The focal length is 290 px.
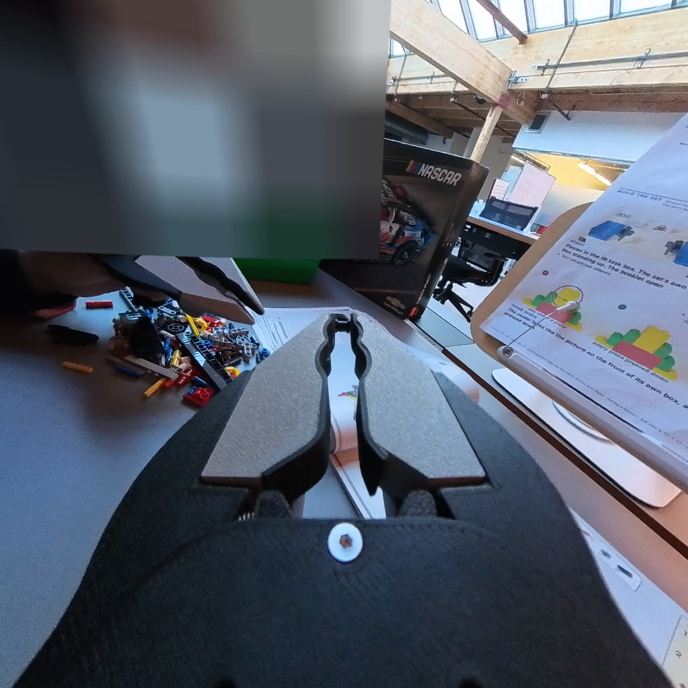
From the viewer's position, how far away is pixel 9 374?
235 millimetres

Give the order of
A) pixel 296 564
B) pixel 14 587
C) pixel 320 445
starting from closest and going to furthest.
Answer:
1. pixel 296 564
2. pixel 320 445
3. pixel 14 587

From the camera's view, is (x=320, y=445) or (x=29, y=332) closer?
(x=320, y=445)

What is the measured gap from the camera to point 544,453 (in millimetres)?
329

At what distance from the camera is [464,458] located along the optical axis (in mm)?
69

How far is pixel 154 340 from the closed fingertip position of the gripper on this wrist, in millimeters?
239

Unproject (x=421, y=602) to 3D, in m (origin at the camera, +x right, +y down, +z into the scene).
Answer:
(0.012, 0.039, 0.043)

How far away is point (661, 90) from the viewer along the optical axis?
4.302 meters

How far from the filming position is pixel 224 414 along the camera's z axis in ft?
0.260

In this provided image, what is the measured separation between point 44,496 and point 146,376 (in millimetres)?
115

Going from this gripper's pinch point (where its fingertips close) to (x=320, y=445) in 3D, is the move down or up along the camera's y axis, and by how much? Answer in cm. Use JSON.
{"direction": "down", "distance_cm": 4.0}

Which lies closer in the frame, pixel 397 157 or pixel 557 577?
pixel 557 577

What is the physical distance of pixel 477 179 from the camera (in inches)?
17.15

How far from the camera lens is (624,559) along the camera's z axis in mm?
236

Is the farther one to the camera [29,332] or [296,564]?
[29,332]

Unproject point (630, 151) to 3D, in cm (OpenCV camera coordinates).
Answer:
(488.4, -327.7, 492.1)

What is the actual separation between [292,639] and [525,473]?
56mm

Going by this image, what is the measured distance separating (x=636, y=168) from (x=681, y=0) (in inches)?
270.97

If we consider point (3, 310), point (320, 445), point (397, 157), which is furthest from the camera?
point (397, 157)

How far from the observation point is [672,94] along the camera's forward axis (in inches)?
168.59

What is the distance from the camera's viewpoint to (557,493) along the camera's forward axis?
62mm

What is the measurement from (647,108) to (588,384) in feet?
24.660

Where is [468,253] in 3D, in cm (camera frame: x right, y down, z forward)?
(105.6, -77.3, 245.5)

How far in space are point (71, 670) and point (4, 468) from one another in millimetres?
230

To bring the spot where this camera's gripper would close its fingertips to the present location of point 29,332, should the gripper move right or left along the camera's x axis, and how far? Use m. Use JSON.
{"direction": "left", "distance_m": 0.301}

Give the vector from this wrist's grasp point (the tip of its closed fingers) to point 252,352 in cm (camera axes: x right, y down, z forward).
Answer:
(-10.8, 2.4, 18.8)

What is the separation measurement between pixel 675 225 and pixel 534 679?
0.466 metres
